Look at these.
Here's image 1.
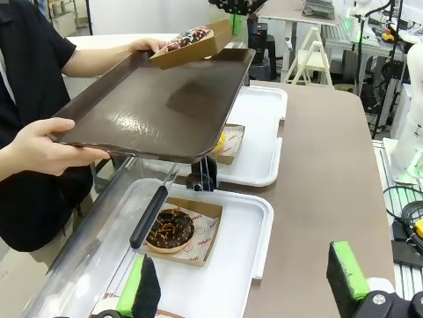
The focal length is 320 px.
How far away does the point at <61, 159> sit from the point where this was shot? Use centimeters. 39.5
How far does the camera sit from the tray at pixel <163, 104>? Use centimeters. 50.7
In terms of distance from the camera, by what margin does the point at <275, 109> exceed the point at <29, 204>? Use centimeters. 33.8
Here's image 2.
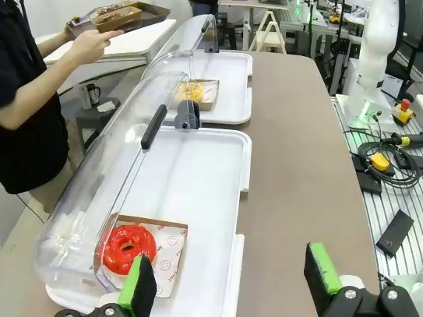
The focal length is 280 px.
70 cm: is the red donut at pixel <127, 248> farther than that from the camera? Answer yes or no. no
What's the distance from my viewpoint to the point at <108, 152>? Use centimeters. 38.2
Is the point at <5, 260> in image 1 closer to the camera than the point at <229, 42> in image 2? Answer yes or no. yes
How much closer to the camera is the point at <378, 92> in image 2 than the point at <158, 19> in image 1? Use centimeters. 160.2
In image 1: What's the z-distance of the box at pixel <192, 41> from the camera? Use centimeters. 53.2
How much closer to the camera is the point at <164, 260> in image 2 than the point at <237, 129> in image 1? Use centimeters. 37.9
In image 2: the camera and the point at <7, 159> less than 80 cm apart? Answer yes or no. yes
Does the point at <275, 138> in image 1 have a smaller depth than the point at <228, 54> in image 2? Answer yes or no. yes
